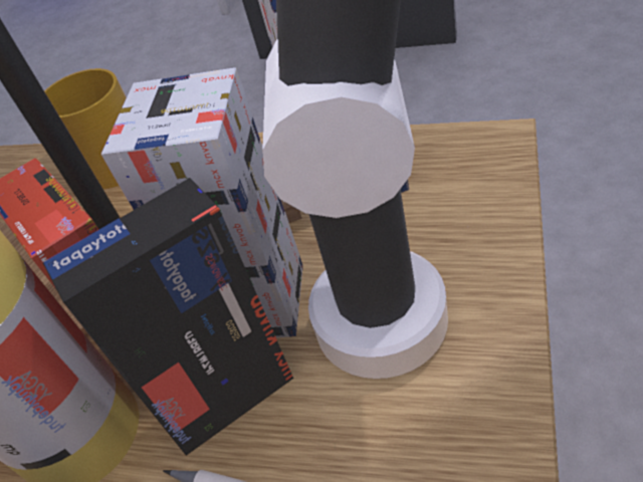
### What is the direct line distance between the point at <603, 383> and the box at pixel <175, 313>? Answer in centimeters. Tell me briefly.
About 108.9 cm.

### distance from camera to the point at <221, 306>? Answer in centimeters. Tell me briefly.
Roughly 37.6 cm.

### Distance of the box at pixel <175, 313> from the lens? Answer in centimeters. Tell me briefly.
Maybe 35.7 cm.

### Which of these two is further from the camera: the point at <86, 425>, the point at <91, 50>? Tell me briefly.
The point at <91, 50>.

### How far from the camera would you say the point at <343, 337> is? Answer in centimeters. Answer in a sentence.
That's 43.0 cm.

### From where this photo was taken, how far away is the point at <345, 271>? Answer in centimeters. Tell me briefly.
Roughly 39.4 cm from the viewpoint.

